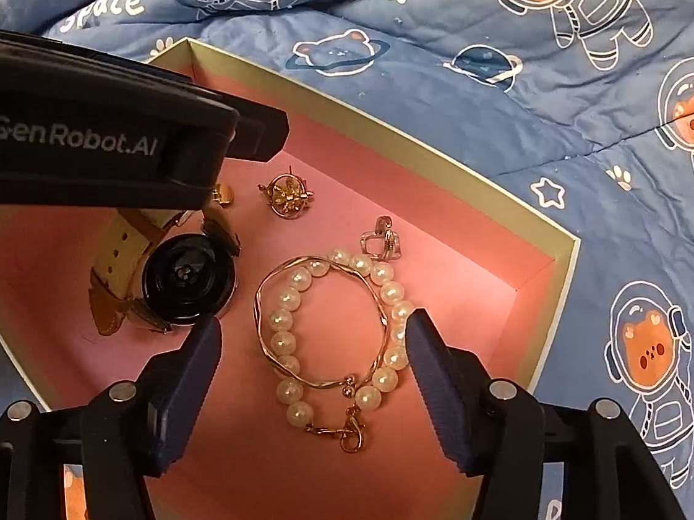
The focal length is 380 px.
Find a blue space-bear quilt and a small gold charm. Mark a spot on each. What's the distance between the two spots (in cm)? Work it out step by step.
Blue space-bear quilt: pixel (533, 4), depth ≈ 18.3 cm
Small gold charm: pixel (286, 194), depth ≈ 17.0 cm
Offset across the image ≈ 19.6 cm
Depth offset = 18.3 − 17.0 = 1.3 cm
Distance = √(offset across the image² + depth offset²) = √(19.6² + 1.3²) = 19.6 cm
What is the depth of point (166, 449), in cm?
6.2
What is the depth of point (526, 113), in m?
0.215
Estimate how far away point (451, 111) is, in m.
0.211
